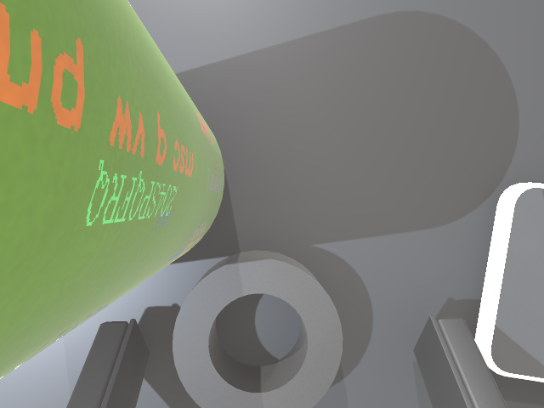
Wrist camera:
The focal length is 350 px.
[request] Looking at this photo, is the can at (91, 167) farther from the camera than the spot at (411, 133)? Write 1 for yes and 0 for no.
[reply] 0
[request] How far back from the lens is the spot at (464, 120)? Reply in plain English.
[reply] In this image, the depth of the spot at (464, 120) is roughly 0.136 m.
[request] What's the length of the vector from the spot at (464, 120) to the can at (91, 167)? Reply in plain English.
[reply] The estimated distance from the can at (91, 167) to the spot at (464, 120) is 0.143 m.
[request] Camera-to-spot at (148, 13) range? Reply in plain English.
[reply] From where the picture was taken, the spot at (148, 13) is about 0.131 m away.
[request] Any idea how far the spot at (304, 85) is from the spot at (535, 315)? Reply in plain English.
[reply] Going straight from the spot at (304, 85) to the spot at (535, 315) covers 0.119 m.
[request] Please give distance of the spot at (372, 66) from the spot at (148, 13). Reply in plain English.
[reply] The straight-line distance between the spot at (372, 66) and the spot at (148, 13) is 0.086 m.
[request] Using depth, how far is the spot at (431, 246) from the spot at (411, 133)? Reply in plain English.
[reply] distance from the spot at (431, 246) to the spot at (411, 133) is roughly 0.044 m
